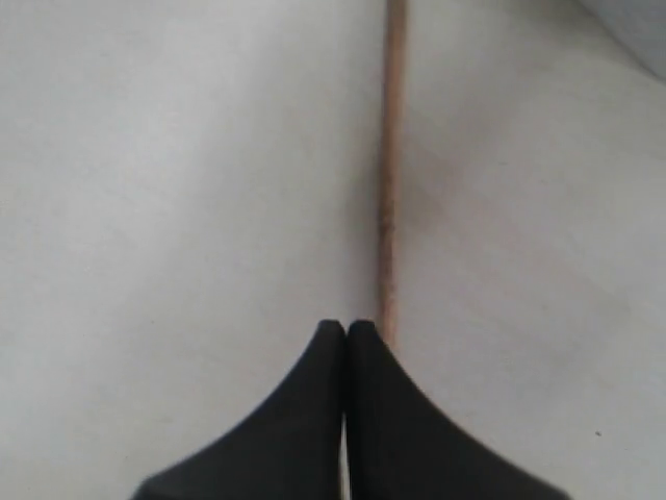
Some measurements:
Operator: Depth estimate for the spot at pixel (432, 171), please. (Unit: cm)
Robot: Approx. 17.0 centimeters.
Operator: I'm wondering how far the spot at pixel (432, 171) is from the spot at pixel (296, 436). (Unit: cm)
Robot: Approx. 11.7 centimeters.
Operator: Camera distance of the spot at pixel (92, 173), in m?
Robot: Approx. 0.165 meters.
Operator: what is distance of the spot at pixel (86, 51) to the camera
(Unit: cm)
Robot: Approx. 15.3 centimeters.
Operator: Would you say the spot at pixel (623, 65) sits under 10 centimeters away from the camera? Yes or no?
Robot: No.
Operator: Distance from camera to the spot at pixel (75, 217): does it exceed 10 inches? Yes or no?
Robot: No.
